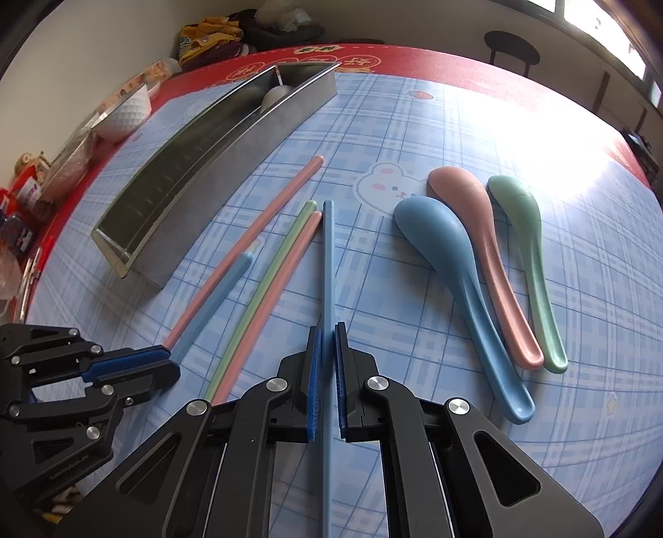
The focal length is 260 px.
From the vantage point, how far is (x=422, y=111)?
0.686 ft

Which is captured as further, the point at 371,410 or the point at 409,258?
the point at 409,258

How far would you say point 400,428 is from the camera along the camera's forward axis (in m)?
0.06

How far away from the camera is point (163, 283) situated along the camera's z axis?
157mm

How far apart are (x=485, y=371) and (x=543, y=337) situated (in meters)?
0.04

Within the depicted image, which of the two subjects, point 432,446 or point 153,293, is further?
point 153,293

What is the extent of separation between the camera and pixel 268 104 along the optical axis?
0.739ft

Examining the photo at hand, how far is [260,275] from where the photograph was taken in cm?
15.2

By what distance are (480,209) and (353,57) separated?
373 millimetres

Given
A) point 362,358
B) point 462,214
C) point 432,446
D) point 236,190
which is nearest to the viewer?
point 432,446

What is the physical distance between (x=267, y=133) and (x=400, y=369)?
0.20 metres

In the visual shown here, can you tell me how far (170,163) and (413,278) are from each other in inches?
9.14

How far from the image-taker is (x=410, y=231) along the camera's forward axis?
137mm

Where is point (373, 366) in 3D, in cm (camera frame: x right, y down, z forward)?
(1.8, 3.5, 9.1)

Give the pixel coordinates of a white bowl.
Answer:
(122, 113)

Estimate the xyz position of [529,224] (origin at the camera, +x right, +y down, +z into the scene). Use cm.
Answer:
(12.8, -3.2, 12.2)

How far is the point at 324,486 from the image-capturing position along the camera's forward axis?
0.10m

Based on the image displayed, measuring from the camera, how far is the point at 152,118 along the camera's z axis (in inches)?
13.64

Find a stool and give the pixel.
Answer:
[511, 51]
